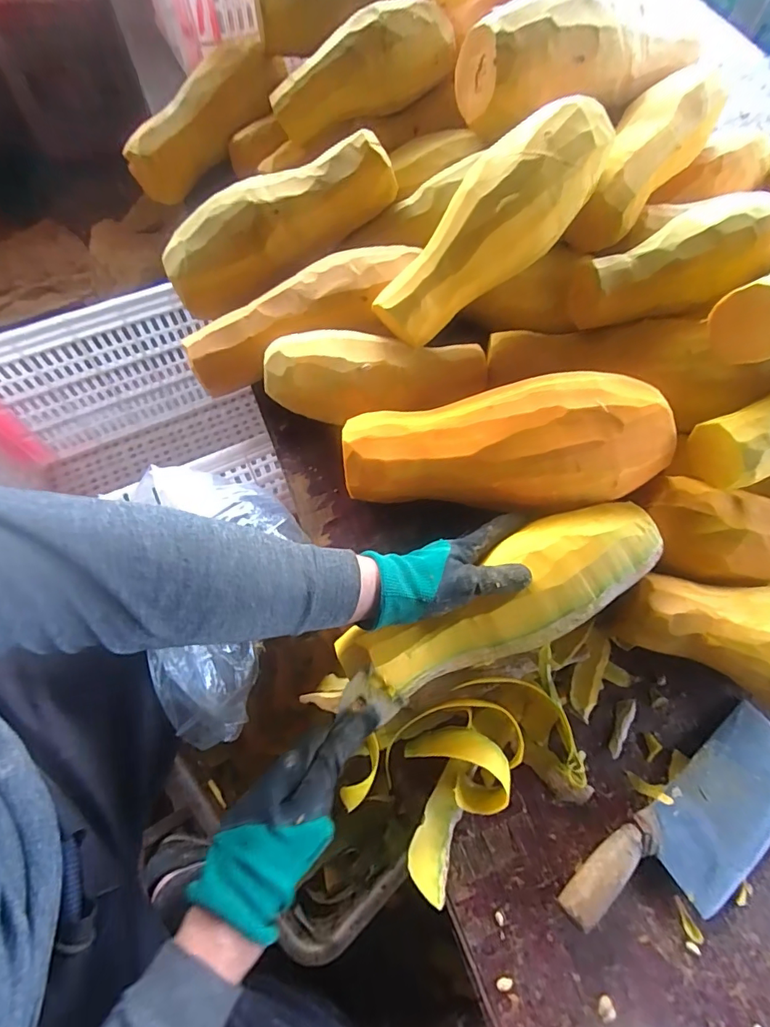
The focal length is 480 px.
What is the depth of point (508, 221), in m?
0.461
